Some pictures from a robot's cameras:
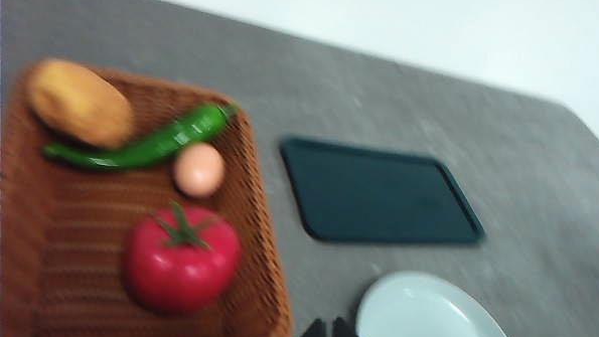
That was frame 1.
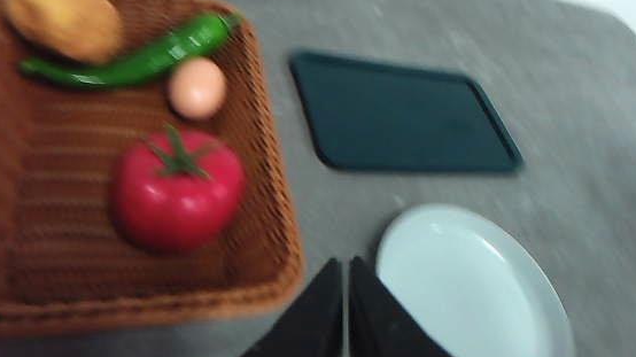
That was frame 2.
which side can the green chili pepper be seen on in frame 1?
left

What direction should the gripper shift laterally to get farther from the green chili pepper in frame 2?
right

